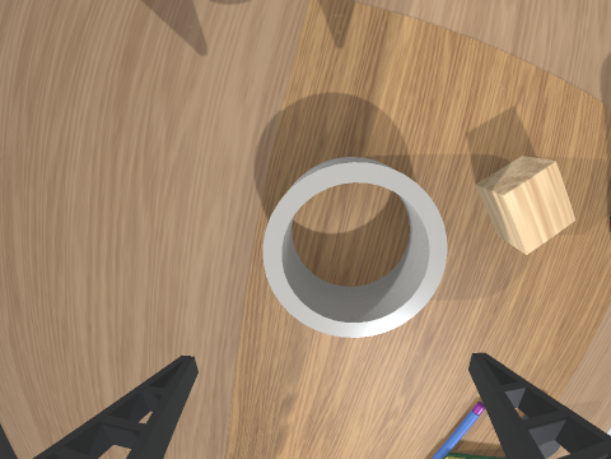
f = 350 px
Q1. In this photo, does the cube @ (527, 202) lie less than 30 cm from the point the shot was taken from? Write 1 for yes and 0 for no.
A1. 1

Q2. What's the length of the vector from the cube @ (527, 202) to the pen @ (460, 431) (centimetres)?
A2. 21.6

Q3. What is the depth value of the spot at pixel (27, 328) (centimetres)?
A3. 27.2

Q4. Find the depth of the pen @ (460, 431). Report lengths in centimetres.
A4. 25.1

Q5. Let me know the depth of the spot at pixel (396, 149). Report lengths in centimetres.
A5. 20.3

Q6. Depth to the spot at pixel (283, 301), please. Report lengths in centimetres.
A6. 18.2

